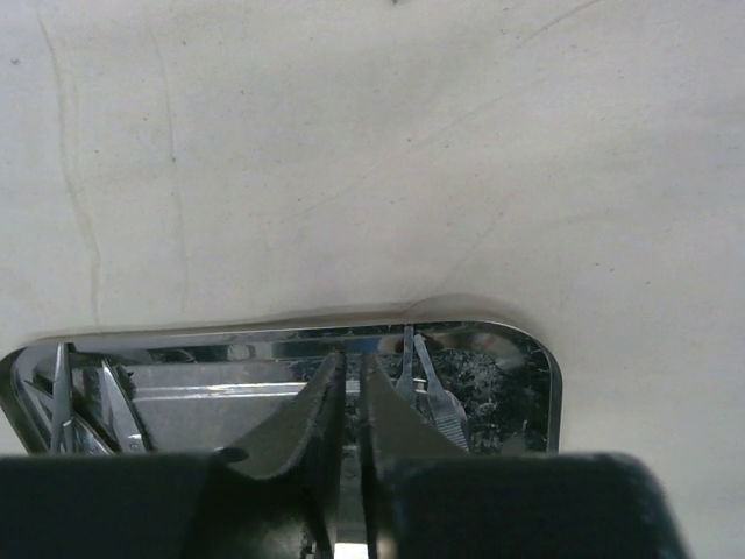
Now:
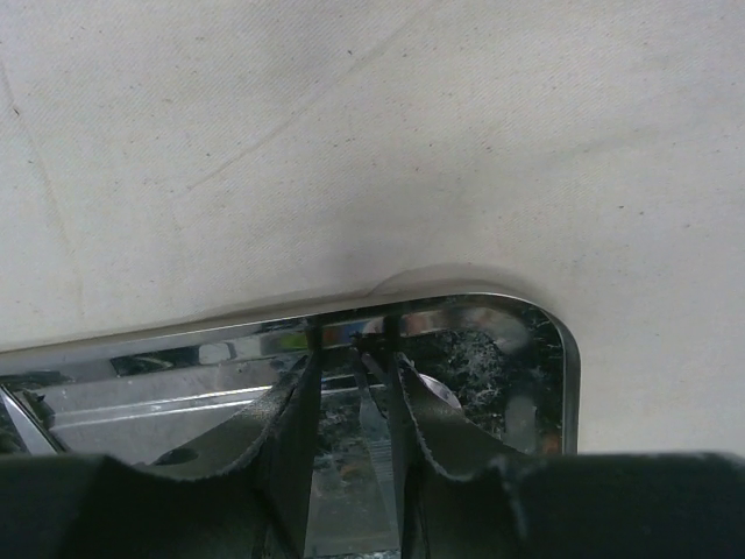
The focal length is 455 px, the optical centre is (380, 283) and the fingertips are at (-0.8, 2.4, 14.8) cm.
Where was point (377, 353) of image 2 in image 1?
[403, 363]
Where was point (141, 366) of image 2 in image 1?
[216, 355]
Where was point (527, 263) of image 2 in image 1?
[525, 302]
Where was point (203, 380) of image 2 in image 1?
[262, 371]
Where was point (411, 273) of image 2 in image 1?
[436, 301]
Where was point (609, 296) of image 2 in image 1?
[588, 332]
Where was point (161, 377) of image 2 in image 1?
[228, 366]
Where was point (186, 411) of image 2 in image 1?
[243, 397]
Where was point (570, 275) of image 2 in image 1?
[558, 312]
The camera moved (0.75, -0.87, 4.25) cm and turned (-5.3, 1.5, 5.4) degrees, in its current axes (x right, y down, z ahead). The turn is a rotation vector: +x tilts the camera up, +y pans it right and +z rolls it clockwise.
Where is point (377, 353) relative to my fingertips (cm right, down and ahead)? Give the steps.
Same point in image 1: (403, 363)
Lens distortion: small
With the camera's turn undone = (403, 363) rotated by (5.3, -1.5, -5.4) degrees = (396, 318)
Disparity in y = 318 - 353 = -35 px
Pixels from centre = 318 - 283 = 35 px
Depth = (focal length * move down - pixels from centre * move ahead) / disparity = (455 * (-0.87) - 35 * 4.25) / (-35) = (-395.85 - 148.75) / (-35) = -544.6 / (-35) = 15.6 cm
Right of the camera = (x - centre x) * depth / focal length = (377 - 380) * 15.6 / 455 = -0.1 cm
Down from the camera = (y - centre y) * depth / focal length = (353 - 283) * 15.6 / 455 = 2.4 cm
Offset = (right, down, depth) - fingertips = (-0.1, 2.4, 15.6) - (-0.8, 2.4, 14.8) = (0.7, 0.0, 0.8) cm
Would closing now pinch that exact spot? maybe
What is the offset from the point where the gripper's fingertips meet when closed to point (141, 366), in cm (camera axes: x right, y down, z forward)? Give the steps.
Same point in image 1: (216, 355)
Lens distortion: small
With the camera's turn undone = (216, 355) rotated by (5.3, -1.5, -5.4) degrees = (210, 328)
Disparity in x = 210 - 141 = 69 px
Pixels from centre = 210 - 380 = -170 px
Depth = (focal length * move right - pixels from centre * move ahead) / disparity = (455 * 0.75 - (-170) * 4.25) / 69 = (341.25 - (-722.5)) / 69 = 1063.75 / 69 = 15.4 cm
Right of the camera = (x - centre x) * depth / focal length = (141 - 380) * 15.4 / 455 = -8.1 cm
Down from the camera = (y - centre y) * depth / focal length = (366 - 283) * 15.4 / 455 = 2.8 cm
Offset = (right, down, depth) - fingertips = (-8.1, 2.8, 15.4) - (-0.8, 2.4, 14.8) = (-7.3, 0.4, 0.6) cm
Would closing now pinch that exact spot? no
